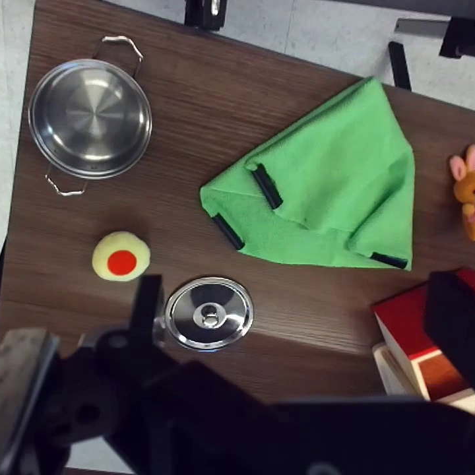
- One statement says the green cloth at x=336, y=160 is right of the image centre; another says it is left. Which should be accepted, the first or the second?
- the first
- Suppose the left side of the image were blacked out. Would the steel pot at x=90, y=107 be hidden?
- yes
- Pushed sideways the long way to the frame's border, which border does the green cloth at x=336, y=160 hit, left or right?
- left
